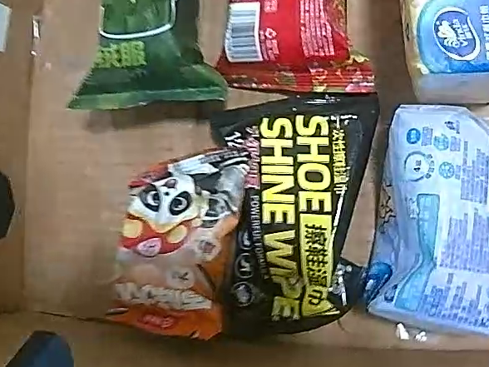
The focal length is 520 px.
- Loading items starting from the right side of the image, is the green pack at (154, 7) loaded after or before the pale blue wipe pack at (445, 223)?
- After.
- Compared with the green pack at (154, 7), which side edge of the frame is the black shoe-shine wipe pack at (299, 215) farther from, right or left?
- Left.
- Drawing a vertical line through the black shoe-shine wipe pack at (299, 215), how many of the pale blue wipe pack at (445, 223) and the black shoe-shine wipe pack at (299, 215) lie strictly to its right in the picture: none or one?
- One.
